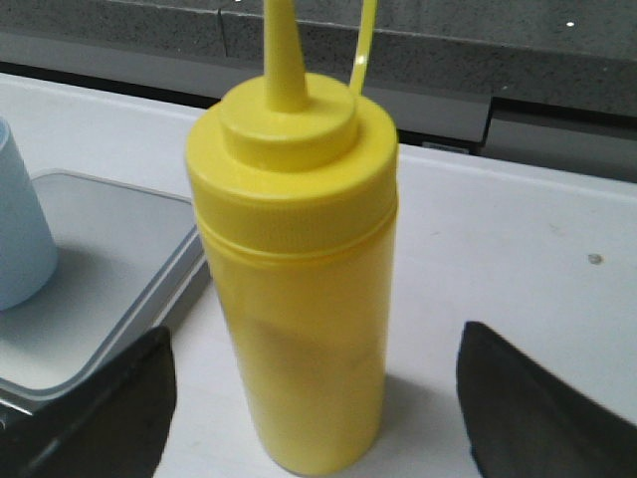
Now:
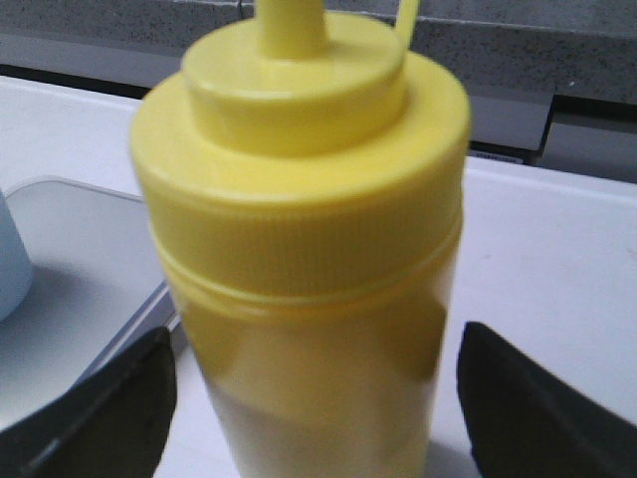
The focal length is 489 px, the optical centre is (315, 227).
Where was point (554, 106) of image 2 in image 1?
[493, 105]
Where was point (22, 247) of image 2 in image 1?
[47, 232]
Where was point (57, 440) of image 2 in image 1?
on the gripper
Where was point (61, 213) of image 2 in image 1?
[70, 203]
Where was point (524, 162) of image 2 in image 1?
[469, 152]
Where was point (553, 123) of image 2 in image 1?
[493, 119]
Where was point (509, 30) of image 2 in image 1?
[452, 42]
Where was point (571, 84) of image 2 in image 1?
[504, 87]
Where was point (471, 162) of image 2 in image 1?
[424, 154]
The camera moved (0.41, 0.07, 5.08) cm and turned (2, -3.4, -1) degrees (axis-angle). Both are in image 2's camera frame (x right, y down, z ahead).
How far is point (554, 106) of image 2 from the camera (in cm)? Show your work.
Same point in image 1: (493, 105)
Lens distortion: small
With the camera's turn undone = (493, 105) rotated by (-2, 3.4, 1) degrees = (527, 124)
Disparity in x = 527 − 554 = -27 px
Pixels from centre = 527 − 315 = 212 px
Depth = (focal length × move right − pixels from centre × move ahead) / disparity = (489 × 0.41 − 212 × 5.08) / (-27) = (200.49 − 1076.96) / (-27) = -876.47 / (-27) = 32.5 cm
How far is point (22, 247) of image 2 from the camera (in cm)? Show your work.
Same point in image 1: (47, 232)
Lens distortion: small
With the camera's turn undone = (47, 232) rotated by (-2, 3.4, 1) degrees = (83, 244)
Disparity in x = 83 − 22 = 61 px
Pixels from centre = 83 − 315 = -232 px
Depth = (focal length × move right − pixels from centre × move ahead) / disparity = (489 × 0.41 − (-232) × 5.08) / 61 = (200.49 − (-1178.56)) / 61 = 1379.05 / 61 = 22.6 cm
